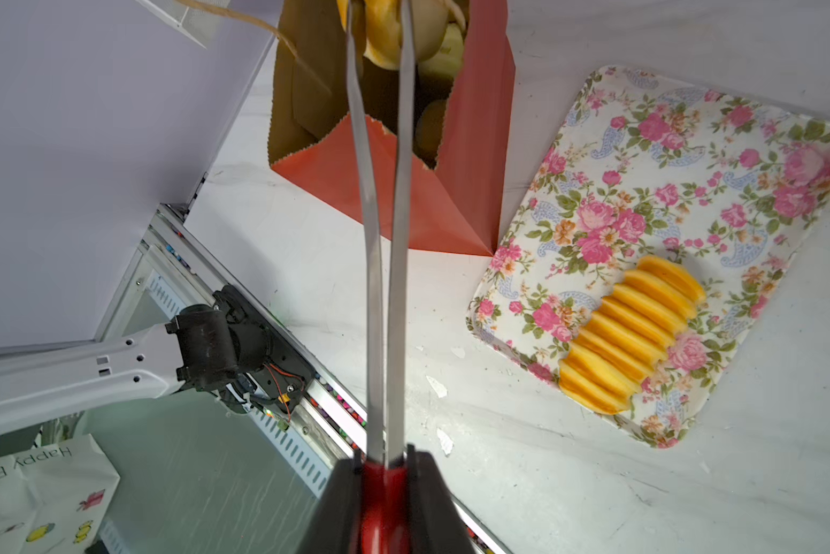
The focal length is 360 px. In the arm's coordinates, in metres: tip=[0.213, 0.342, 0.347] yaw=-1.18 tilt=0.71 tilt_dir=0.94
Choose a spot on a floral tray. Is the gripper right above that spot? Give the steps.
Floral tray: pixel (684, 173)
Spot straight below the gripper: (382, 475)
Offset right in the image ≈ 0.169 m
Offset up in the image ≈ 0.172 m
Image right, in the arm's axes = (cos(yaw), sin(yaw)) = (cos(-1.18), sin(-1.18)) = (0.381, -0.925)
Image up, in the arm's axes = (-sin(yaw), cos(yaw)) = (0.925, 0.381)
Move = offset right × image right + offset up × image up = 0.169 × (0.381, -0.925) + 0.172 × (0.925, 0.381) = (0.223, -0.091) m
Goal = tip + move = (0.213, 0.342) + (0.223, -0.091) = (0.436, 0.251) m
Length of the move = √(0.223² + (-0.091)²) = 0.241 m
Lined up (within 0.02 m)? 0.241 ≥ 0.02, so no
